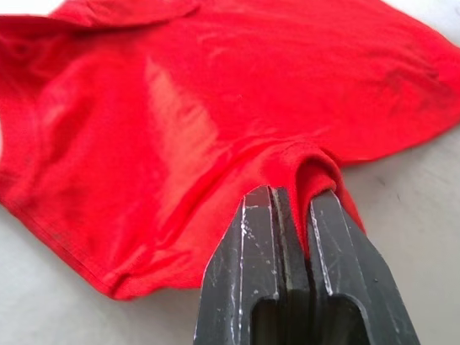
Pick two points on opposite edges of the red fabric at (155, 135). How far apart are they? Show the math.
Actual size ≈ 28.2 cm
Edge pixels: (2, 135), (435, 135)
Size in the image = 435 - 2 = 433 px
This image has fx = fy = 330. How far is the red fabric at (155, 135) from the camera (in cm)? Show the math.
Depth = focal length · actual size / size in the image = 330 · 28.2 / 433 = 21.5 cm
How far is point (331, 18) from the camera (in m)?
0.340
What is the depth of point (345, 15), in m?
0.351
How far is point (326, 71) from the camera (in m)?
0.270
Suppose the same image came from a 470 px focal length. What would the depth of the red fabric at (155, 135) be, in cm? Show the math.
Depth = focal length · actual size / size in the image = 470 · 28.2 / 433 = 30.6 cm
